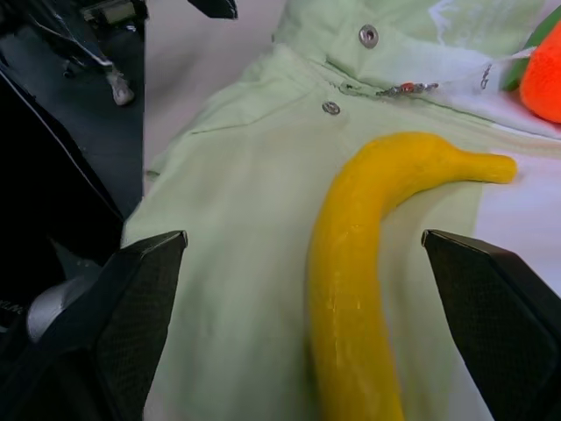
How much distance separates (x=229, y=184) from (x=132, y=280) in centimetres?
8.4

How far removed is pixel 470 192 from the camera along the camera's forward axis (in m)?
0.155

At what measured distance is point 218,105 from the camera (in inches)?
6.90

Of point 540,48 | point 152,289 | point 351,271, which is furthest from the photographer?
point 540,48

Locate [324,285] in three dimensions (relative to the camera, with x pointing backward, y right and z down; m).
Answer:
(-0.108, 0.015, 0.023)

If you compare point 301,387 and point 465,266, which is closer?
point 465,266

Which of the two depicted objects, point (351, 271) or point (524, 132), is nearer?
point (351, 271)

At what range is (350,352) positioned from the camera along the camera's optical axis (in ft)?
0.323

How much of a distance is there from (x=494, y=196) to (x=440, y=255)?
0.084 meters

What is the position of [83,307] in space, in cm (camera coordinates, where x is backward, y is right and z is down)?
(-6.1, -3.4, 1.7)

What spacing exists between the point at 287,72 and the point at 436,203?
0.102 m

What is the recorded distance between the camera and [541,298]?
0.062 meters

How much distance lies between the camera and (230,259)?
13.1 cm

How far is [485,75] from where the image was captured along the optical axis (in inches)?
7.36

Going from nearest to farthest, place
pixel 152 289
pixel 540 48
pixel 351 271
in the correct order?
pixel 152 289, pixel 351 271, pixel 540 48

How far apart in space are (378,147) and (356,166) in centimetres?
1.4

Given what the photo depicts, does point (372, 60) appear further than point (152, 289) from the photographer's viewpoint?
Yes

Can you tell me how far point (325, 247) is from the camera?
0.114 metres

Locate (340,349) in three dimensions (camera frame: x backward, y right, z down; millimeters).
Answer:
(-99, 18, 40)

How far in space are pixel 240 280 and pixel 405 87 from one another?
0.454ft

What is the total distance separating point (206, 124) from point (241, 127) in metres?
0.017

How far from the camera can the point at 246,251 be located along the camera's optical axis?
134 mm

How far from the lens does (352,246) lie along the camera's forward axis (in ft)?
0.370
